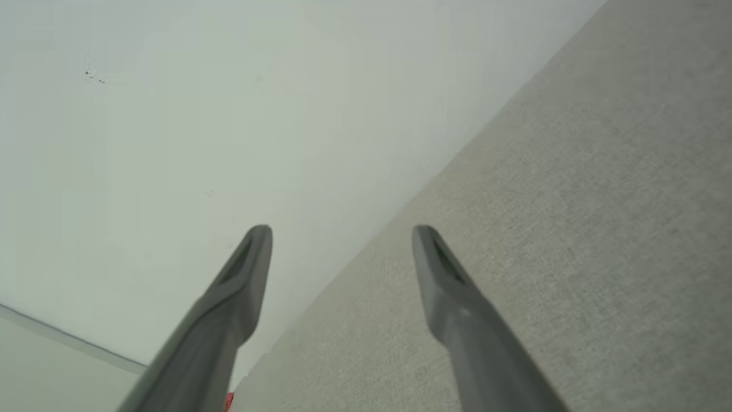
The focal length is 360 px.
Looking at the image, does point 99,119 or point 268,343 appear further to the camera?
point 268,343

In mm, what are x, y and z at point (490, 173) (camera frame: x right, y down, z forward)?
(116, -30, 344)

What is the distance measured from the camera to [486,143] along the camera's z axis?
387mm

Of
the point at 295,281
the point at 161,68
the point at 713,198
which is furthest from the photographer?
the point at 295,281

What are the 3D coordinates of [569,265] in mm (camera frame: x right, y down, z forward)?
(122, 36, 219)

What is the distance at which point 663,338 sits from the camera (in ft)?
0.54

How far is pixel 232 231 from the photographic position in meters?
0.74

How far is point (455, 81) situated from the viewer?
57.7 cm

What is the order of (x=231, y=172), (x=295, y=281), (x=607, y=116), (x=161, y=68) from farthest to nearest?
(x=295, y=281), (x=231, y=172), (x=161, y=68), (x=607, y=116)

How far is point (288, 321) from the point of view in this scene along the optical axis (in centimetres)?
89.2

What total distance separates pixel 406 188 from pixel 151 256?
0.60 m

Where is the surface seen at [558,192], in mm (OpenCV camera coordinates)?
(135, -9, 258)

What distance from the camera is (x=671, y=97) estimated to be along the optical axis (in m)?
0.23

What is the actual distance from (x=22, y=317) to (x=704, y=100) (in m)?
1.43

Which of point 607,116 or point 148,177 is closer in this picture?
point 607,116

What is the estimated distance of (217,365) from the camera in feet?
0.22

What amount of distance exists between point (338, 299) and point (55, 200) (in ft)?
2.27

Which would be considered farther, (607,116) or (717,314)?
(607,116)

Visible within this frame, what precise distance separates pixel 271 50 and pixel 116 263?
64.3 centimetres

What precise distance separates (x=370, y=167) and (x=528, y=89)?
1.068 ft

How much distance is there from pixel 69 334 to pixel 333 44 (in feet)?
3.64

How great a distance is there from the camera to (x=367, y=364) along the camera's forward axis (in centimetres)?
33.3

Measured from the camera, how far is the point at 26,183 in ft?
2.24
